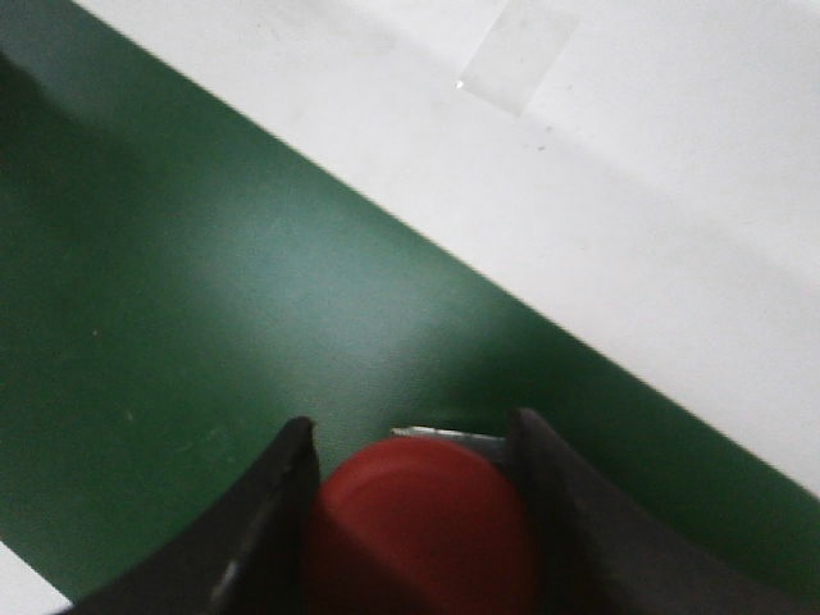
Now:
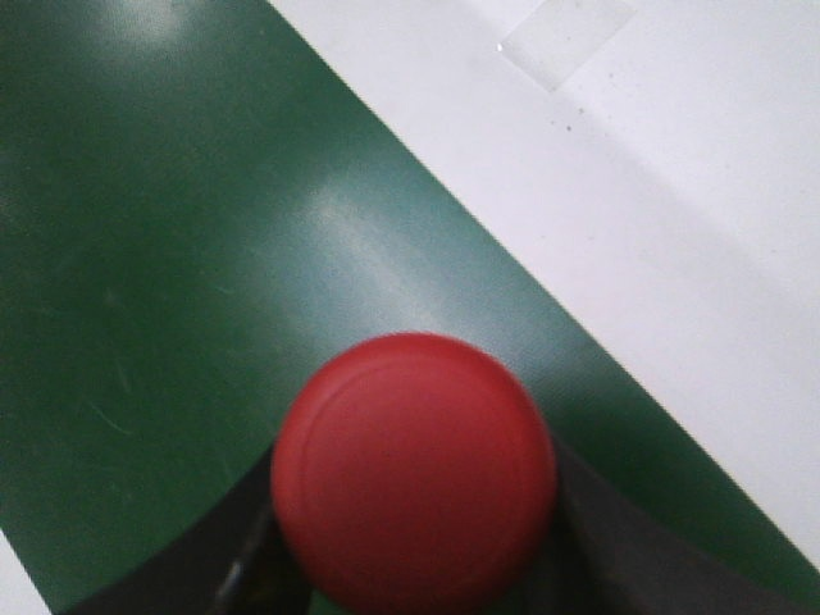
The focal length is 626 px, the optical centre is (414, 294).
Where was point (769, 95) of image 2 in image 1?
[717, 76]
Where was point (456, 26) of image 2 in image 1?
[413, 70]
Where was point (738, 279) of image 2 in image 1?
[727, 255]
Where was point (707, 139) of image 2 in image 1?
[671, 130]
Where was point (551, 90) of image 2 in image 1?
[518, 114]
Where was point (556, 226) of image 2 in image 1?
[554, 243]
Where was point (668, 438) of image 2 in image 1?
[723, 446]
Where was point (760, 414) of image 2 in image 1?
[773, 372]
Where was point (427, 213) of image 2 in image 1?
[461, 292]
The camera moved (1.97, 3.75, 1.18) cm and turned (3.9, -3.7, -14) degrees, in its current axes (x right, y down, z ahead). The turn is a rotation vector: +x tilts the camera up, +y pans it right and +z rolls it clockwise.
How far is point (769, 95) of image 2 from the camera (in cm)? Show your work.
Same point in image 1: (717, 76)
Lens distortion: small
Without the rotation = (717, 76) rotated by (-3.9, 3.7, 14) degrees = (803, 201)
Parallax in y = 201 - 95 = 106 px
Pixels from centre = 201 - 294 = -93 px
Depth = (focal length × move down - pixels from centre × move ahead) / parallax = (626 × 3.75 - (-93) × 1.18) / 106 = (2347.5 - (-109.74)) / 106 = 2457.24 / 106 = 23.2 cm
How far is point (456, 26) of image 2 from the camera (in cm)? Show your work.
Same point in image 1: (413, 70)
Lens distortion: small
Without the rotation = (413, 70) rotated by (-3.9, 3.7, 14) degrees = (501, 127)
Parallax in y = 127 - 26 = 101 px
Pixels from centre = 127 - 294 = -167 px
Depth = (focal length × move down - pixels from centre × move ahead) / parallax = (626 × 3.75 - (-167) × 1.18) / 101 = (2347.5 - (-197.06)) / 101 = 2544.56 / 101 = 25.2 cm
